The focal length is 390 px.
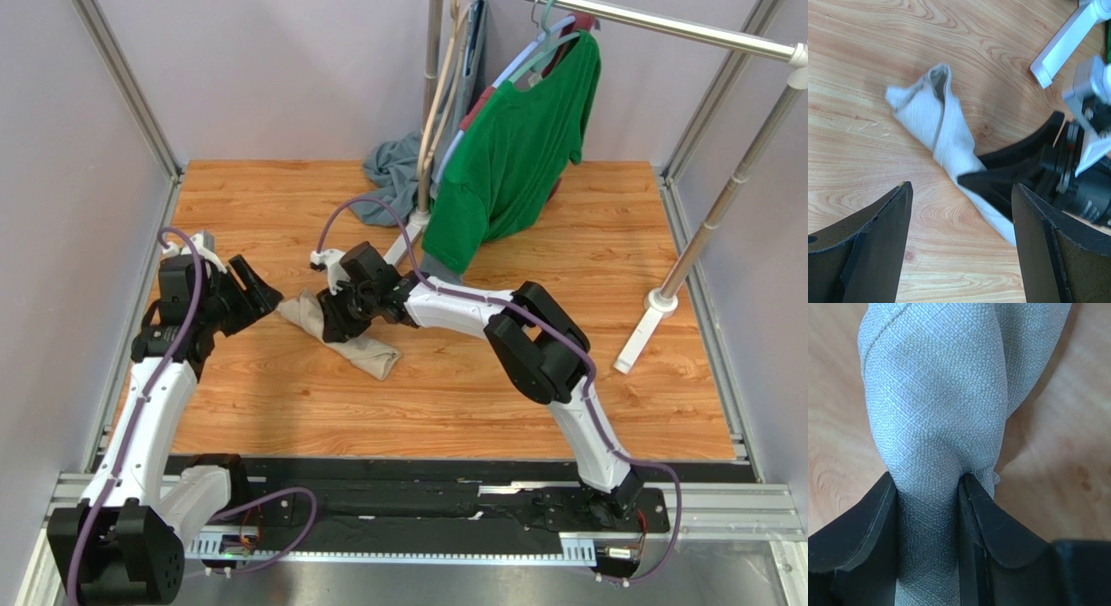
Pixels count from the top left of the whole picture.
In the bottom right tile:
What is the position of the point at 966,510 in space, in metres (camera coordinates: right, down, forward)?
(0.002, 0.015, 0.105)

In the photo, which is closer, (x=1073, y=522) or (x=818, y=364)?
(x=1073, y=522)

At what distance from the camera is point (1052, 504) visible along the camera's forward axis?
15.5 centimetres

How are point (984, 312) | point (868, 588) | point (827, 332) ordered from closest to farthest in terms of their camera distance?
point (868, 588) → point (984, 312) → point (827, 332)

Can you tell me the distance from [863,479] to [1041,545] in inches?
4.65

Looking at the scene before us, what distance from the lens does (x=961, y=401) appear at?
119 millimetres

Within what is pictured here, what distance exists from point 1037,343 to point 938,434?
0.047 metres

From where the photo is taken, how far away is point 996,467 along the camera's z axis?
0.160 metres

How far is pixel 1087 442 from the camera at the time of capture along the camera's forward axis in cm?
14.8

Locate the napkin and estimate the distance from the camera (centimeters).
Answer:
[963,340], 11.2 centimeters

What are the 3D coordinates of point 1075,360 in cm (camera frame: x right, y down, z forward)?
(4.3, -3.5, 14.5)

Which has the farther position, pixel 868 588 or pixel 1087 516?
pixel 1087 516

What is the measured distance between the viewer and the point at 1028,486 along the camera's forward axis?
0.515 ft

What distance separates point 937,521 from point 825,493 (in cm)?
8.9

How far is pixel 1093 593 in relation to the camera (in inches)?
1.32

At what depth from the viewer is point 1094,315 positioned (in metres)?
0.141

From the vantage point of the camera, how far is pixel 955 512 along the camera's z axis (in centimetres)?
13.0

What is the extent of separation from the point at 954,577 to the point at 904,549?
0.77 inches
